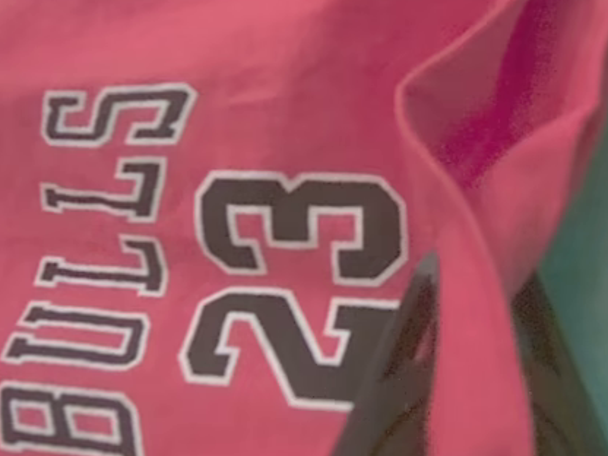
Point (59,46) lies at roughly 161 mm from the camera.
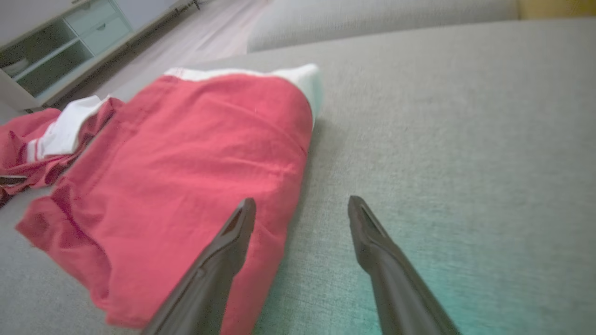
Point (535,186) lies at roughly 120 mm from the camera.
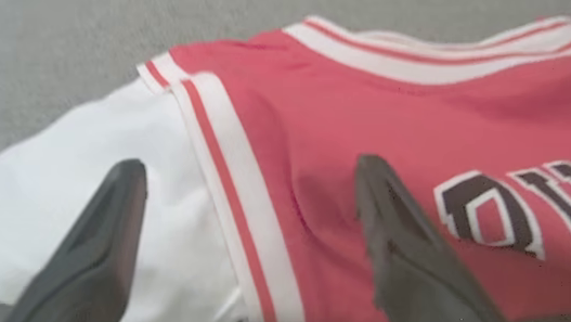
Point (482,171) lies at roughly 166 mm from the camera.
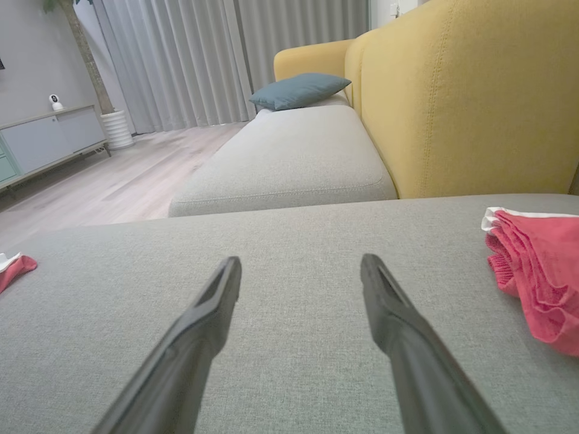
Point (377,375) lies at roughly 213 mm from the camera.
